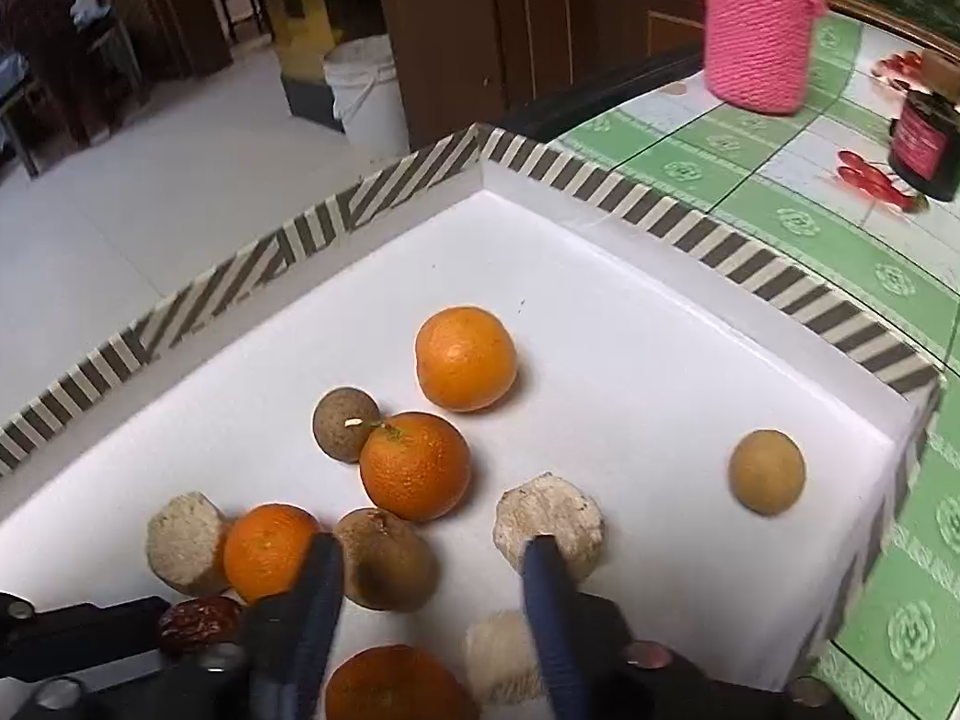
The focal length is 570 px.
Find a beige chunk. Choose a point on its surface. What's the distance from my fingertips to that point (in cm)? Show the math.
Where the fingertips would meet: at (434, 560), depth ≈ 12.9 cm
Beige chunk: at (539, 507), depth ≈ 14.7 cm
Ahead = object depth - fingertip depth = 14.7 - 12.9 = 1.8 cm
Right of the fingertips ≈ 2.8 cm
Down from the fingertips ≈ -0.9 cm
Straight-line distance = sqrt(ahead^2 + right^2 + down^2) = sqrt(1.8^2 + 2.8^2 + (-0.9)^2) = 3.4 cm
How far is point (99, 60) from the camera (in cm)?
255.5
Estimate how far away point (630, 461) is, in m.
0.167
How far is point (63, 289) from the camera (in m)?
1.677
